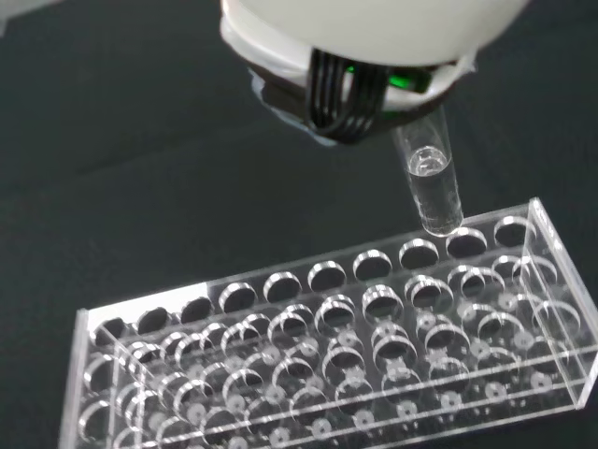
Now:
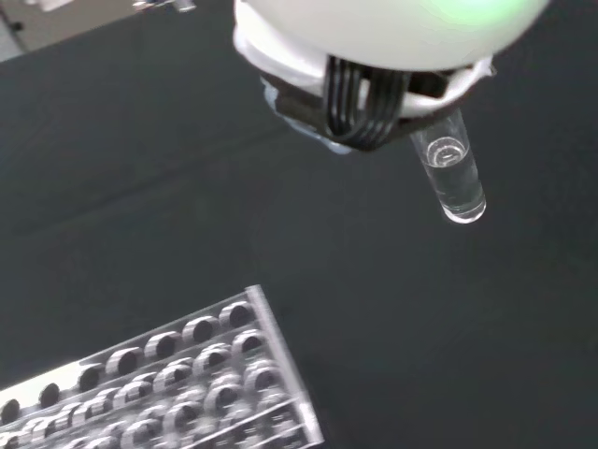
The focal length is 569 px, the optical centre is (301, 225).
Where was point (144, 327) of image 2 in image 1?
[366, 238]
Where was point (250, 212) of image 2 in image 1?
[495, 126]
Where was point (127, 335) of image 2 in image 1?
[347, 243]
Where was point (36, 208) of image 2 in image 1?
[250, 100]
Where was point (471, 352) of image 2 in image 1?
out of view
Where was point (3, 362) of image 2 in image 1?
[216, 251]
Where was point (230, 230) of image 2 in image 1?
[469, 144]
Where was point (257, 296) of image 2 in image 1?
[542, 215]
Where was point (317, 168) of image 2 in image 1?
[583, 82]
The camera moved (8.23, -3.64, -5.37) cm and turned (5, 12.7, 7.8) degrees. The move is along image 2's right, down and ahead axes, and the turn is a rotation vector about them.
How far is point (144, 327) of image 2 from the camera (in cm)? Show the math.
Match in image 1: (366, 238)
Lens distortion: small
Without the rotation = (366, 238) rotated by (-5, -12.7, -7.8) degrees = (244, 288)
Shift in x = 244 − 144 = 100 px
Pixels from centre = 244 − 301 = -57 px
Depth = (focal length × move right − pixels from centre × move ahead) / shift = (569 × 8.23 − (-57) × (-5.37)) / 100 = (4682.87 − 306.09) / 100 = 4376.78 / 100 = 43.8 cm
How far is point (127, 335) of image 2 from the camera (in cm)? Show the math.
Match in image 1: (347, 243)
Lens distortion: small
Without the rotation = (347, 243) rotated by (-5, -12.7, -7.8) degrees = (226, 295)
Shift in x = 226 − 127 = 99 px
Pixels from centre = 226 − 301 = -75 px
Depth = (focal length × move right − pixels from centre × move ahead) / shift = (569 × 8.23 − (-75) × (-5.37)) / 99 = (4682.87 − 402.75) / 99 = 4280.12 / 99 = 43.2 cm
